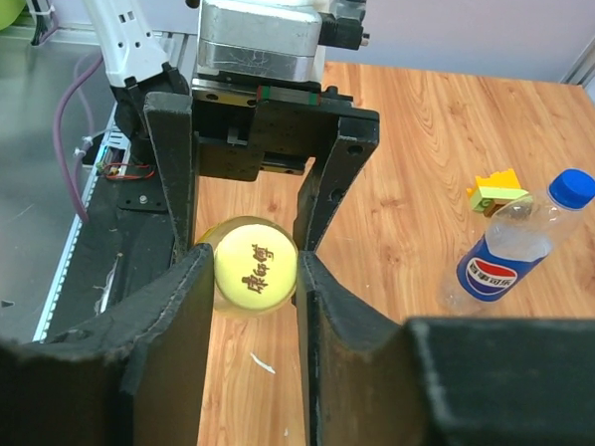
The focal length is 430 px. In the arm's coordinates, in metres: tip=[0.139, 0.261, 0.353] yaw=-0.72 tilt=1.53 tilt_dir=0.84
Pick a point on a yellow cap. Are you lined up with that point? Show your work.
Yellow cap: at (254, 252)
Spot straight below the gripper: (255, 257)
Offset right in the picture ≈ -0.001 m
Offset up in the picture ≈ -0.001 m
Picture right, in the arm's axes = (cos(yaw), sin(yaw)) = (cos(-0.72), sin(-0.72)) = (0.752, -0.659)
Picture up, in the arm's axes = (-sin(yaw), cos(yaw)) = (0.659, 0.752)
Move = offset right × picture right + offset up × picture up = -0.001 × (0.752, -0.659) + (-0.001) × (0.659, 0.752) = (-0.001, 0.000) m
Goal = tip + move = (0.139, 0.261) + (-0.001, 0.000) = (0.138, 0.261) m
Length of the move = √((-0.001)² + 0.000²) = 0.001 m
Lined up (within 0.02 m)? 0.001 < 0.02, so yes
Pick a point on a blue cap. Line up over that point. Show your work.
Blue cap: at (573, 188)
Spot straight below the gripper: (255, 257)
Offset right in the picture ≈ 0.261 m
Offset up in the picture ≈ 0.140 m
Picture right, in the arm's axes = (cos(yaw), sin(yaw)) = (cos(-0.72), sin(-0.72)) = (0.752, -0.659)
Picture up, in the arm's axes = (-sin(yaw), cos(yaw)) = (0.659, 0.752)
Move = offset right × picture right + offset up × picture up = 0.261 × (0.752, -0.659) + 0.140 × (0.659, 0.752) = (0.289, -0.067) m
Goal = tip + move = (0.139, 0.261) + (0.289, -0.067) = (0.428, 0.194) m
Length of the move = √(0.289² + (-0.067)²) = 0.297 m
Lined up before moving (within 0.02 m)? 0.297 ≥ 0.02, so no
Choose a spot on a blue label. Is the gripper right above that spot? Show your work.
Blue label: at (489, 273)
Spot straight below the gripper: (255, 257)
Offset right in the picture ≈ 0.248 m
Offset up in the picture ≈ 0.126 m, ignoring height (the point only appears below the landing spot because of the viewpoint)
Picture right, in the arm's axes = (cos(yaw), sin(yaw)) = (cos(-0.72), sin(-0.72)) = (0.752, -0.659)
Picture up, in the arm's axes = (-sin(yaw), cos(yaw)) = (0.659, 0.752)
Move = offset right × picture right + offset up × picture up = 0.248 × (0.752, -0.659) + 0.126 × (0.659, 0.752) = (0.270, -0.069) m
Goal = tip + move = (0.139, 0.261) + (0.270, -0.069) = (0.409, 0.192) m
Length of the move = √(0.270² + (-0.069)²) = 0.279 m
Lined up (within 0.02 m)? 0.279 ≥ 0.02, so no
